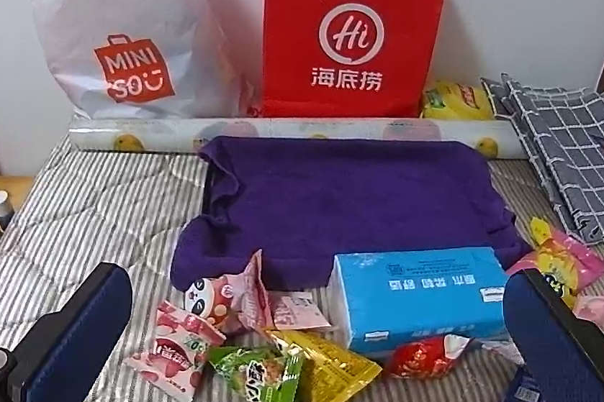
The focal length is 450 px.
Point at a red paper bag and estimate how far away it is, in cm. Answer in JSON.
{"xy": [353, 8], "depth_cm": 53.9}
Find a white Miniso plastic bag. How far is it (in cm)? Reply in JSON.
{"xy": [129, 34], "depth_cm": 48.4}
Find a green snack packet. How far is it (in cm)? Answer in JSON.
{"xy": [266, 375], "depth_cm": 27.5}
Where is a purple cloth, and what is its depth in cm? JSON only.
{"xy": [306, 203], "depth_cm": 50.4}
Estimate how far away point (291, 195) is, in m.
0.512
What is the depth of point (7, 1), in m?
0.578
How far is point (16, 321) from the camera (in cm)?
31.9
